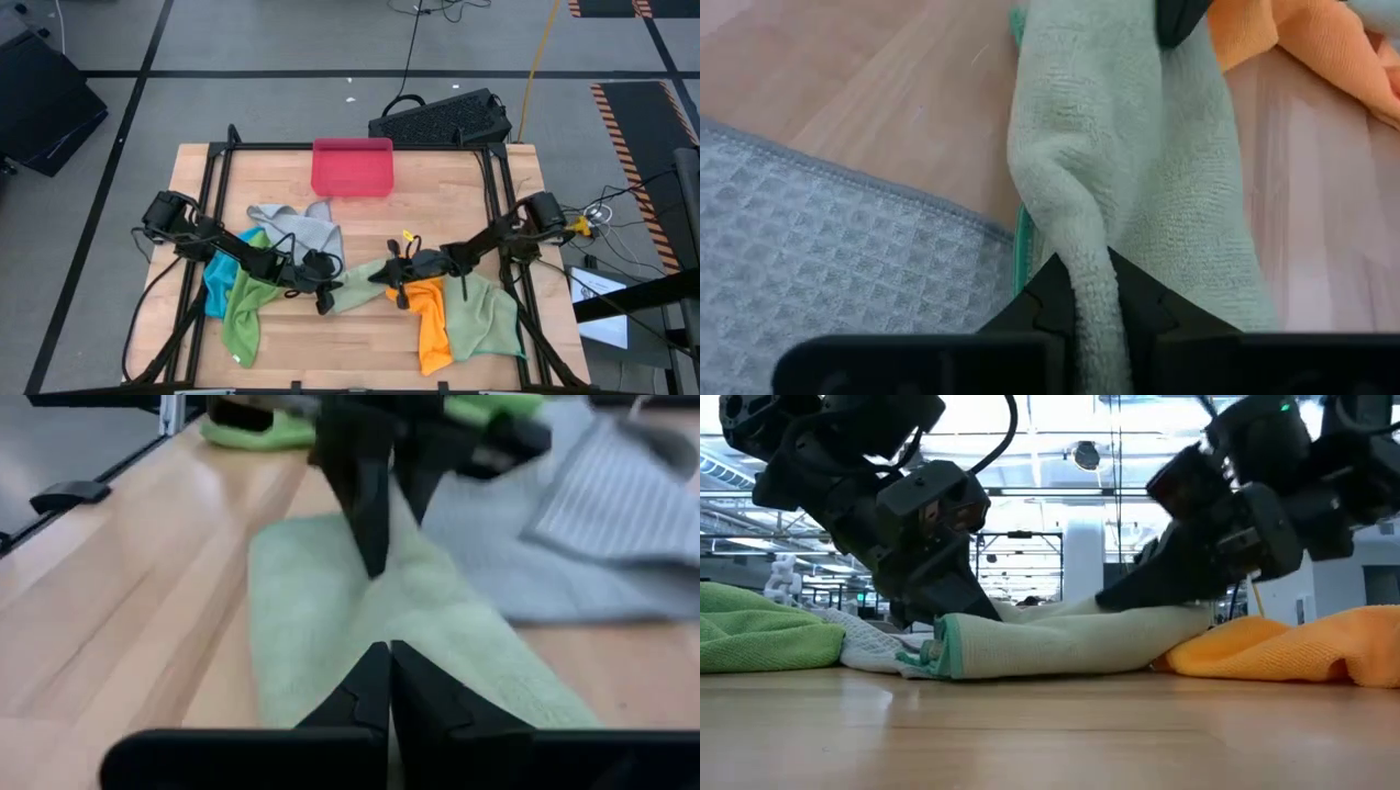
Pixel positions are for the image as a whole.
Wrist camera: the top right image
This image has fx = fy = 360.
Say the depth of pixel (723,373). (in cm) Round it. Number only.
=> 9
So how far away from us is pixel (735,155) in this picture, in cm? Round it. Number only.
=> 11
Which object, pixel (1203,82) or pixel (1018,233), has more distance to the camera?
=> pixel (1203,82)
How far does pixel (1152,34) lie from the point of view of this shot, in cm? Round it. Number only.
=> 14
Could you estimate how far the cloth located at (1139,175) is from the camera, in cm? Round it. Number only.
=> 13
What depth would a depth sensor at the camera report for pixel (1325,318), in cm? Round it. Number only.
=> 16
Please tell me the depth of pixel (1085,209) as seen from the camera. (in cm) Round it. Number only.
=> 10
